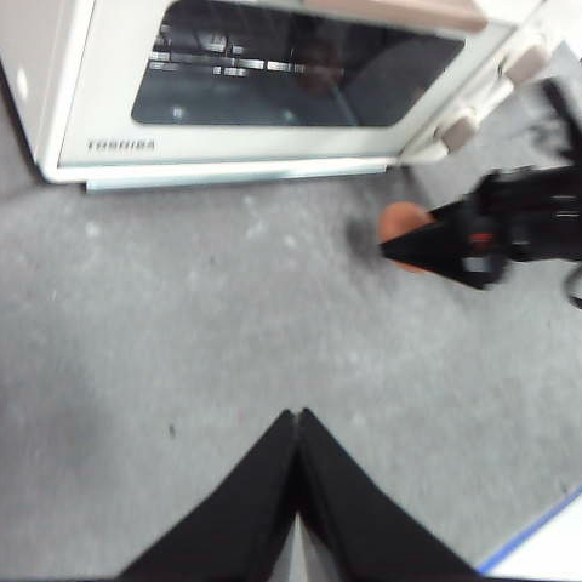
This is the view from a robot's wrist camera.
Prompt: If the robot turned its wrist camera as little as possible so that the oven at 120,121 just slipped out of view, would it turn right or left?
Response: Right

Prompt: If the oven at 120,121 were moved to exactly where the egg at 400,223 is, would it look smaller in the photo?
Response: Yes

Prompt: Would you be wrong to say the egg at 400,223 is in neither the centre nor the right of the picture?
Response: Yes

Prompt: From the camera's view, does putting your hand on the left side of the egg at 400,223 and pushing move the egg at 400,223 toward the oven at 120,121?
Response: No

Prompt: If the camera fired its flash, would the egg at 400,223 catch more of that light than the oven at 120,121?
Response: No

